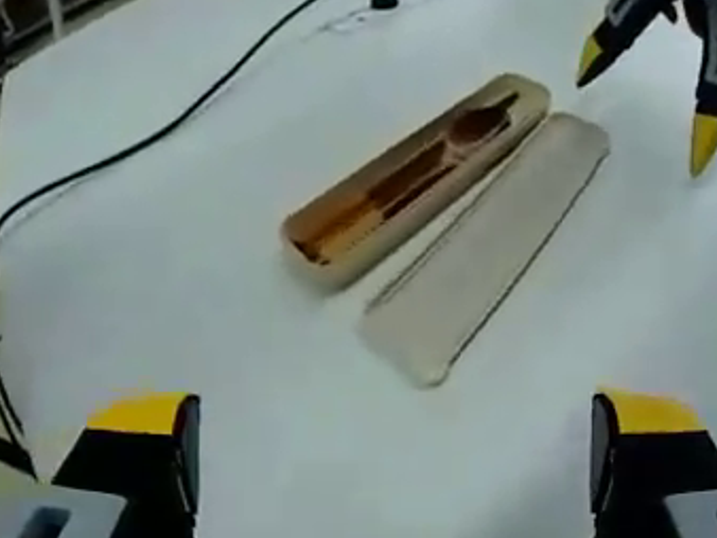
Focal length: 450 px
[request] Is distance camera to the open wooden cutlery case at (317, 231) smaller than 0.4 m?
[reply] yes
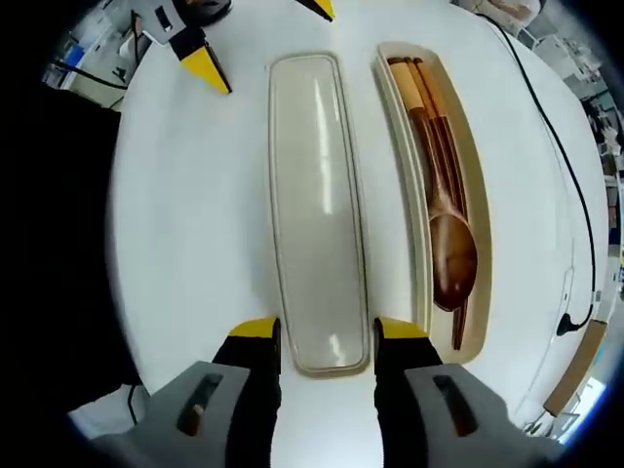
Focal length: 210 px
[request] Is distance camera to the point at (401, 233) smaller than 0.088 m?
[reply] no
